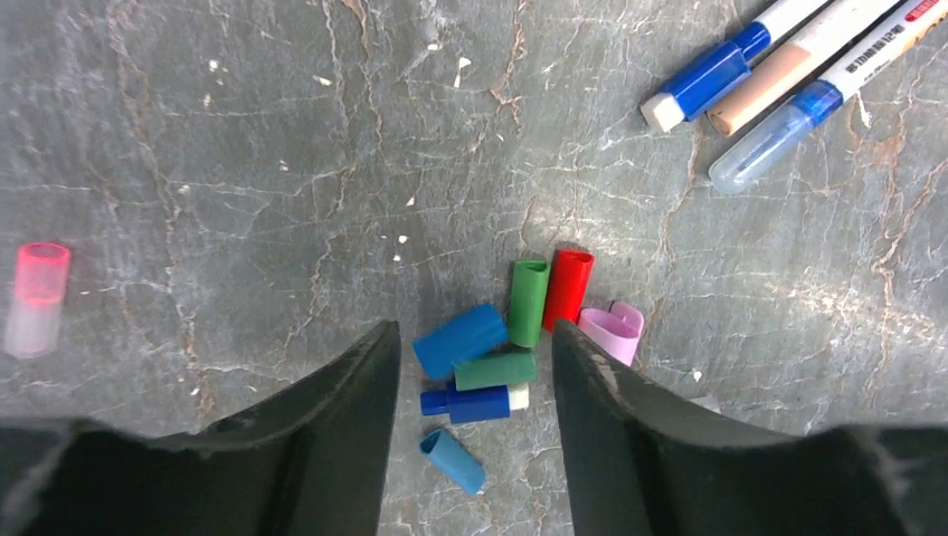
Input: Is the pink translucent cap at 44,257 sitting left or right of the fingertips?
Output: Left.
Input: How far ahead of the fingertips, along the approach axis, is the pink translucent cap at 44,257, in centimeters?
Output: 2.0 cm.
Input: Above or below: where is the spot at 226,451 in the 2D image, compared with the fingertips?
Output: Below.
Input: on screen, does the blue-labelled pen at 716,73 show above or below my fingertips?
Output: Above.
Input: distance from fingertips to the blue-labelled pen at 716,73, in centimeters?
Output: 10.6 cm.
